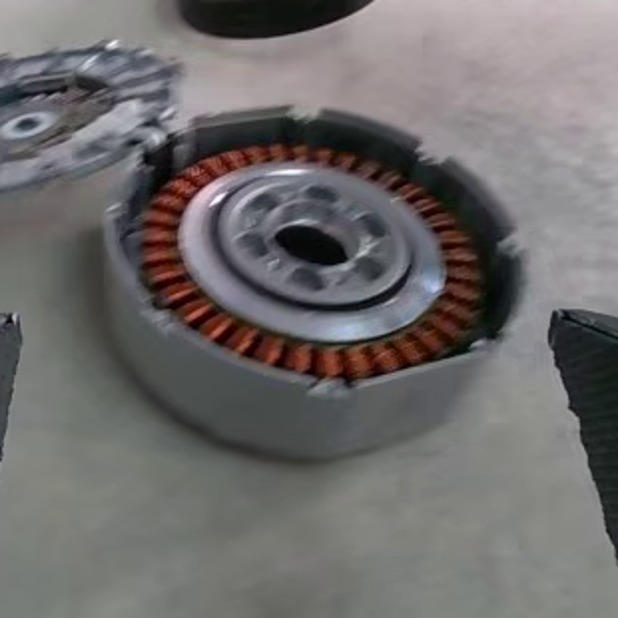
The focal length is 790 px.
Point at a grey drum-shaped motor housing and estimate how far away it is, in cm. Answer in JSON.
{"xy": [272, 411], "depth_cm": 12.5}
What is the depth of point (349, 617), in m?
0.119
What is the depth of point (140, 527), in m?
0.126
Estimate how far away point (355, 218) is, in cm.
15.5
